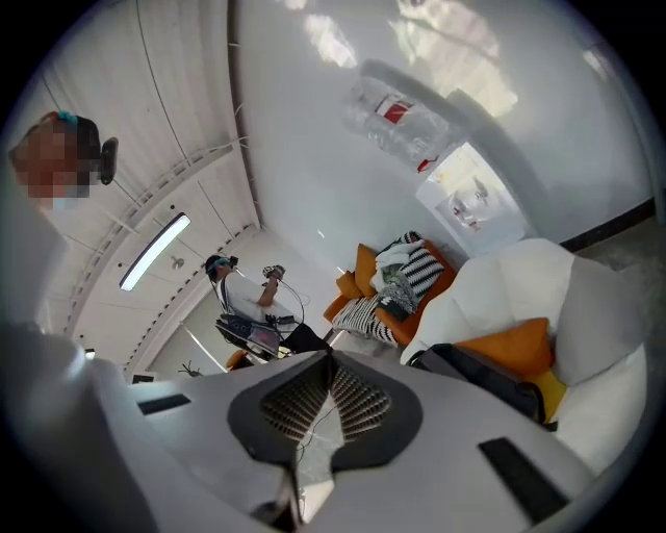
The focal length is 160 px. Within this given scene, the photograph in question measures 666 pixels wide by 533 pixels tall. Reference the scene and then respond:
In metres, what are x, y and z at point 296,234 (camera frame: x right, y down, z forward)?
(-0.610, -0.622, 2.392)

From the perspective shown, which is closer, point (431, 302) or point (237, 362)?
point (431, 302)

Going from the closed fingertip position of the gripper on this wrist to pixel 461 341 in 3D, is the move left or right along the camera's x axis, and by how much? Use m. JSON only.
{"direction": "right", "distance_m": 0.485}

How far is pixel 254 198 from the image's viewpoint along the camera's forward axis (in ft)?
7.775

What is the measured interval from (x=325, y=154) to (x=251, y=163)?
132.2cm

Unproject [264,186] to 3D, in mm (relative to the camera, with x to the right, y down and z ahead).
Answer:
(-961, -1201, 1902)

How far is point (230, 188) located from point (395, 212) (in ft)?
7.730

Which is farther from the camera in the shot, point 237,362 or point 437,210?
point 237,362

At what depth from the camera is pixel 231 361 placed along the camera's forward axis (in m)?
2.036

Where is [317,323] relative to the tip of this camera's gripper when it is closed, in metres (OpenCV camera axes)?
(-0.316, 0.860, 2.785)

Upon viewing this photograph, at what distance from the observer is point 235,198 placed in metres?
2.186

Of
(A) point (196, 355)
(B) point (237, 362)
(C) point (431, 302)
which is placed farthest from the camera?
(A) point (196, 355)

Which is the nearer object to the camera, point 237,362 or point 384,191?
point 384,191

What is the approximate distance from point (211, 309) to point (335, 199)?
10.375 feet

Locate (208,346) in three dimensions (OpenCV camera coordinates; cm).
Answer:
(-253.4, 143.3, 252.0)

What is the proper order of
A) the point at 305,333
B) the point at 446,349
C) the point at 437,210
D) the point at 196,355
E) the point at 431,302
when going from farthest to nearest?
the point at 196,355
the point at 305,333
the point at 431,302
the point at 437,210
the point at 446,349

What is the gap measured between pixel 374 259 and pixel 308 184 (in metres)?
0.946

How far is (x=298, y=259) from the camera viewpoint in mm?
3020

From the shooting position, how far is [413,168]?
1.845ft

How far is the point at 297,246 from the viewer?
8.897 feet

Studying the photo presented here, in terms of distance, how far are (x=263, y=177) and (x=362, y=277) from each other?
1753mm

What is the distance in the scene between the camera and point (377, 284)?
1.184 m

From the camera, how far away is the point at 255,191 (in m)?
2.159

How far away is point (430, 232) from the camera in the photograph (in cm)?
96.4

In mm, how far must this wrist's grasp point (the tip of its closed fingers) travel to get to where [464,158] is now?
643

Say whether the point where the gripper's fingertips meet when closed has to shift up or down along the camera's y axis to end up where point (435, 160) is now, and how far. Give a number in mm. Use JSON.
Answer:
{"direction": "up", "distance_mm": 482}

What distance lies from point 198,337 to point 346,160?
3.861m
